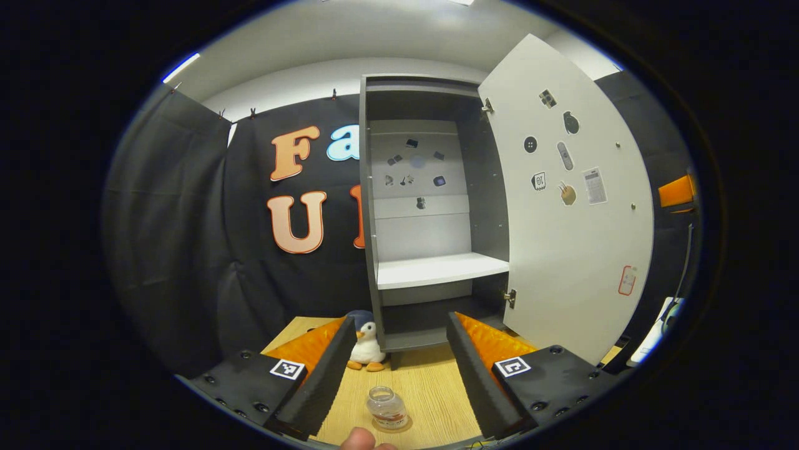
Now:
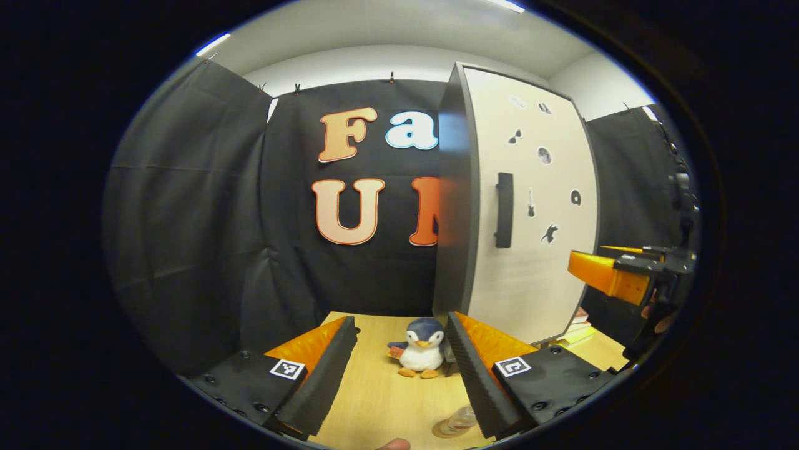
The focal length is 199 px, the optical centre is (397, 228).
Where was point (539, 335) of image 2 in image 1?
hidden
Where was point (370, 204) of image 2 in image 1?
[316, 215]
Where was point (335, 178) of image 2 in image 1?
[285, 194]
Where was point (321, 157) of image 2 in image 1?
[272, 177]
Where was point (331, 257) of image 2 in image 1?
[289, 266]
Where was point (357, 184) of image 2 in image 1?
[303, 197]
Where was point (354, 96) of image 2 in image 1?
[301, 116]
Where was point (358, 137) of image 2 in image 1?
[303, 155]
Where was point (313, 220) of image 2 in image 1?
[270, 234]
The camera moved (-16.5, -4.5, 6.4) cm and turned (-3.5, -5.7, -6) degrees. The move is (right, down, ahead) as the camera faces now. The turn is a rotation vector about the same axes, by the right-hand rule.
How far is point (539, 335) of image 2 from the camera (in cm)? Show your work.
Same point in image 1: hidden, so can't triangulate
Depth by eye ~ 36.9 cm
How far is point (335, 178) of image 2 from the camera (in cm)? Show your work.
Same point in image 1: (285, 194)
Lens distortion: too large to triangulate
Depth by eye ~ 83.8 cm
